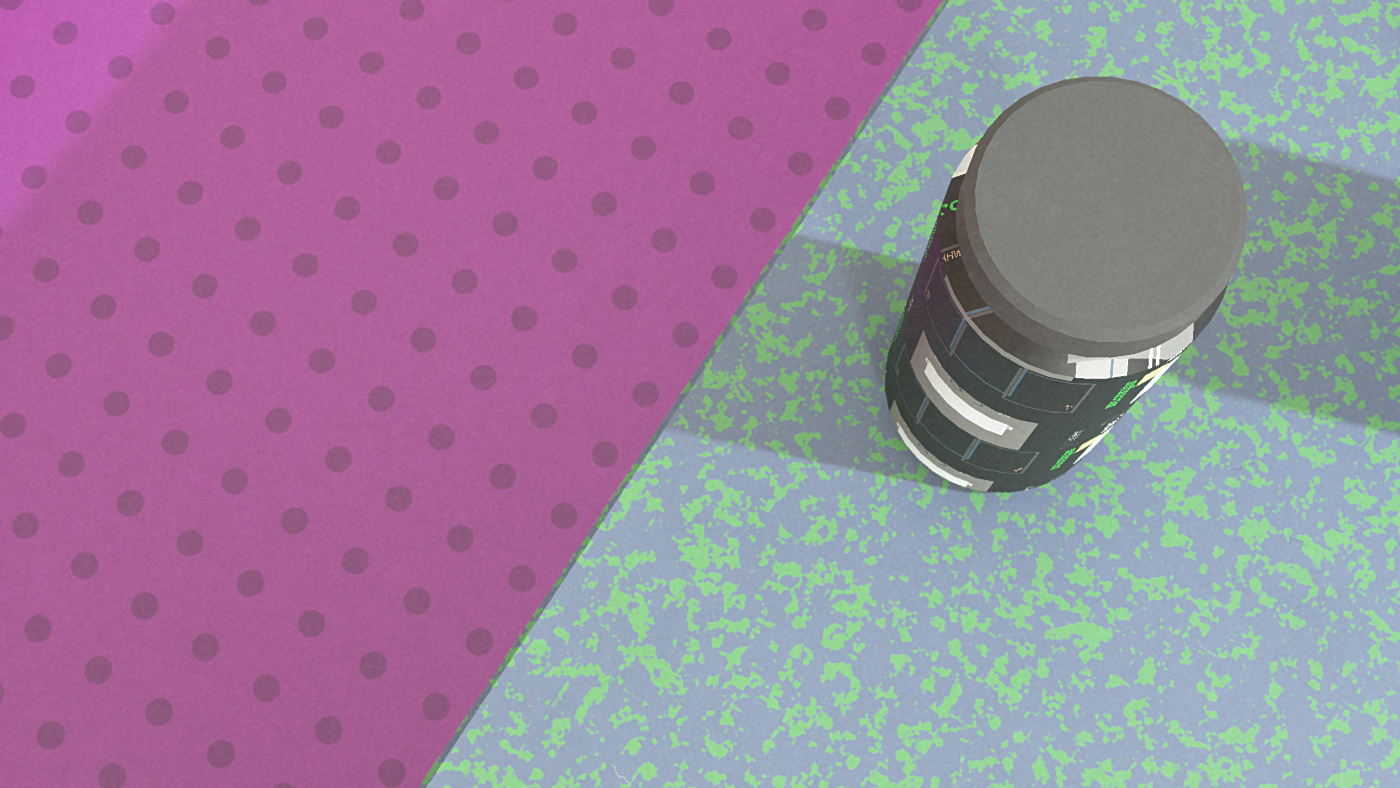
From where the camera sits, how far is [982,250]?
347 millimetres

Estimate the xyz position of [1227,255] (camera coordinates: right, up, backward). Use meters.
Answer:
(0.104, 0.027, -0.346)

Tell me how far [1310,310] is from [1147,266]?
169 millimetres

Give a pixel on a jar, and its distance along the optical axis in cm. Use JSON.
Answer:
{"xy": [1062, 279], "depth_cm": 34.4}

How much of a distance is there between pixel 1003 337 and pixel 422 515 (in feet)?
2.529

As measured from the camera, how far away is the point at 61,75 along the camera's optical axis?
1.166m

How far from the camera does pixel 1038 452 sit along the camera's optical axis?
426 mm

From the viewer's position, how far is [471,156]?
1.151 m

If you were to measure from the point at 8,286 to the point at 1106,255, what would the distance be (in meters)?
0.943

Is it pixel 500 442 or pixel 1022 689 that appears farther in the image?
pixel 500 442

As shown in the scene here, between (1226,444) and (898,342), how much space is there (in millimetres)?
104

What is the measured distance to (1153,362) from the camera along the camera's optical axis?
0.360 meters

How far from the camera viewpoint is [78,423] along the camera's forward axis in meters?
1.106

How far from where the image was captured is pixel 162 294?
44.38 inches

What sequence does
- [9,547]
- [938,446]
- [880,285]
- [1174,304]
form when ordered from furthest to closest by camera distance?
[9,547]
[880,285]
[938,446]
[1174,304]

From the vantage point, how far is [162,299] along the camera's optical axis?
44.34 inches

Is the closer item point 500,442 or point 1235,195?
point 1235,195

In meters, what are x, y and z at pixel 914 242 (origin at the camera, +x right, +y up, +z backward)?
(0.061, 0.043, -0.497)
